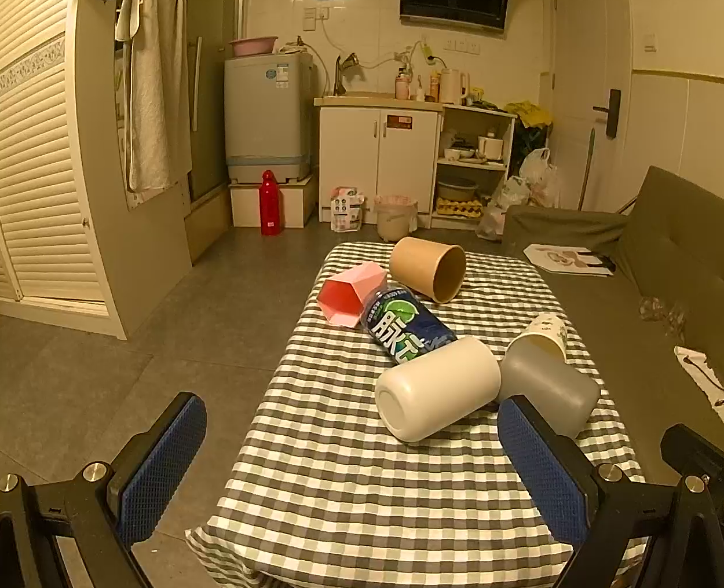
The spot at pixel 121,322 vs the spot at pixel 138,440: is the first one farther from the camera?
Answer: Yes.
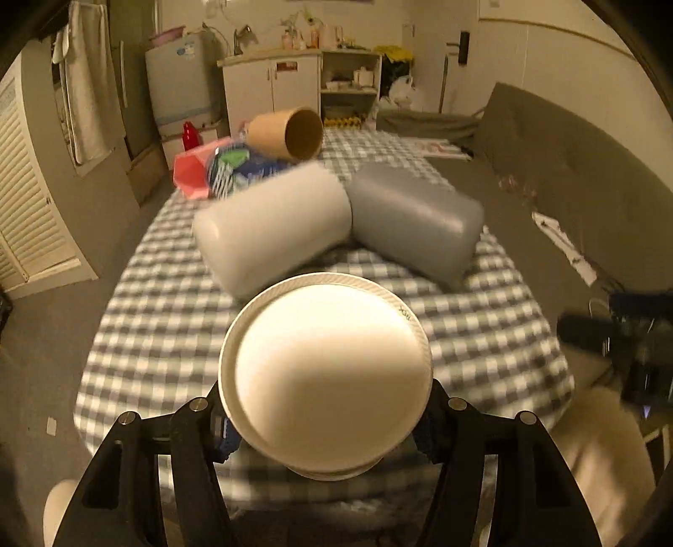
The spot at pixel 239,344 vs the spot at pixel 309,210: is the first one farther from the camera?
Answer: No.
